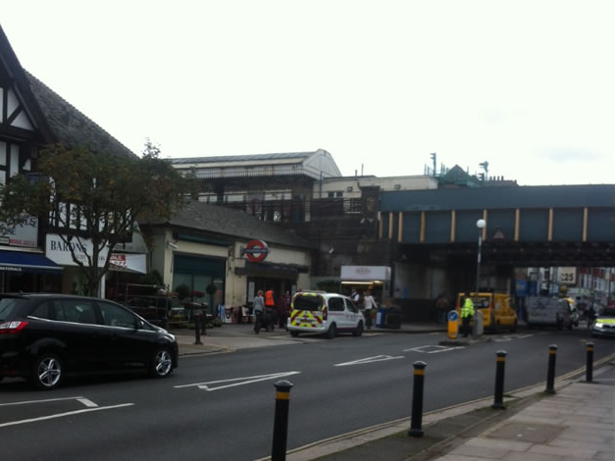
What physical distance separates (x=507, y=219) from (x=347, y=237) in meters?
9.37

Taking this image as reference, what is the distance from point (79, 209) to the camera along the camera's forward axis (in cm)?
1947

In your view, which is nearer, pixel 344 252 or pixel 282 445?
pixel 282 445

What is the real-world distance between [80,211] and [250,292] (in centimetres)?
1615

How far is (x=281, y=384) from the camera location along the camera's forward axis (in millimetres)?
6285

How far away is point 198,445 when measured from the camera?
853 cm

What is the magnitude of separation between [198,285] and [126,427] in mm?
24234

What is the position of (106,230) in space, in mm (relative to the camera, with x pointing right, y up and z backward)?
(-5190, -13, -19363)

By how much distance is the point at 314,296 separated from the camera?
27422 millimetres

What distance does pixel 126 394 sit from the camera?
12018 millimetres

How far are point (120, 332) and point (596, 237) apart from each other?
28.9 meters

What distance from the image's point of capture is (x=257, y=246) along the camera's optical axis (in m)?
35.1

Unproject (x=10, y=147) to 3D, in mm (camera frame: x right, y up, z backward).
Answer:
(-9138, 2548, -23069)

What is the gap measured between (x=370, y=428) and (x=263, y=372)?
611 centimetres

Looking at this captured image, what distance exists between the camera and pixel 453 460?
7.39 m

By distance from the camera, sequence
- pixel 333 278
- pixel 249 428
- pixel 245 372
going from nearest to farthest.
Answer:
pixel 249 428
pixel 245 372
pixel 333 278

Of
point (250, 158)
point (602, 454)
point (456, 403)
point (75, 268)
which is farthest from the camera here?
point (250, 158)

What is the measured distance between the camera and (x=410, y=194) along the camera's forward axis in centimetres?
4281

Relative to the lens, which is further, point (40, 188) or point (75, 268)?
point (75, 268)

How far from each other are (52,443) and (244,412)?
3.23 metres

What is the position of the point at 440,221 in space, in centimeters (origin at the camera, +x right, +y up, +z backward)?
(744, 52, -4181)

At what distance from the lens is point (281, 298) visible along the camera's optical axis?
32.0m
